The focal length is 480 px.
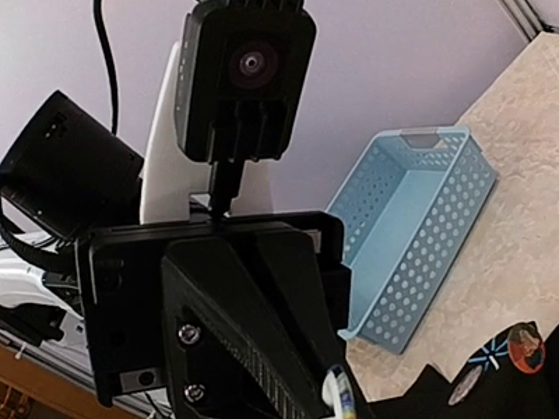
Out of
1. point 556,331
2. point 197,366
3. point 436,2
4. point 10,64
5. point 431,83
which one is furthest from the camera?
point 431,83

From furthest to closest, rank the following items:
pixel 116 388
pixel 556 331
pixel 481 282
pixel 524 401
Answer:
pixel 481 282 > pixel 556 331 > pixel 524 401 > pixel 116 388

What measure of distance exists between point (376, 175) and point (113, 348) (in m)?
0.61

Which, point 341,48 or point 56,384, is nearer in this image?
point 341,48

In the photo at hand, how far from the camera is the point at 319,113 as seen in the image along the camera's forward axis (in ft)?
2.40

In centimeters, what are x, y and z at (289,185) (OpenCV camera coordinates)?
(1.7, -3.9, 76.6)

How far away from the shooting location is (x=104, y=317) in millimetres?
148

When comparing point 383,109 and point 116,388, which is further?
point 383,109

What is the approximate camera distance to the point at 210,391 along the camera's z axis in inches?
5.56

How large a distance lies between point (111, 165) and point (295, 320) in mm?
130

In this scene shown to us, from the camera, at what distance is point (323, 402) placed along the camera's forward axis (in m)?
0.10

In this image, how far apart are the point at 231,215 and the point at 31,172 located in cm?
9.3

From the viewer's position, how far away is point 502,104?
0.66 meters

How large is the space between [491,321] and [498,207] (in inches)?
6.28

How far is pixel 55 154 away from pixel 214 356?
117 mm

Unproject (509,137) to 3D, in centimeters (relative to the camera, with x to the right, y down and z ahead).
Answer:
(31.5, -10.4, 60.1)

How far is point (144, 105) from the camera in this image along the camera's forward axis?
2.199 ft

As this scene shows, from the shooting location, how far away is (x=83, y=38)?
2.020 ft

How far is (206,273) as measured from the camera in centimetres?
13.2

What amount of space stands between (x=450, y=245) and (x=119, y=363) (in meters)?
0.47

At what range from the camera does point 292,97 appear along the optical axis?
0.14 m

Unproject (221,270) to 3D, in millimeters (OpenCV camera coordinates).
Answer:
(-16, 17, 132)
